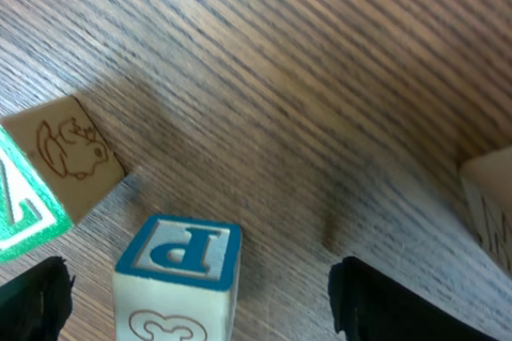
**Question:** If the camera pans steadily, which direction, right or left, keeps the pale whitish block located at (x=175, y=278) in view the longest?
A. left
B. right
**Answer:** A

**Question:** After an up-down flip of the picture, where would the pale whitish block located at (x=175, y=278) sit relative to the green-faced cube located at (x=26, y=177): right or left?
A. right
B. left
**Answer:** A

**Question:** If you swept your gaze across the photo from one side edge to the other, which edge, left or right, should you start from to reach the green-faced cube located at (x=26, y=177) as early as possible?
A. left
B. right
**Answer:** A

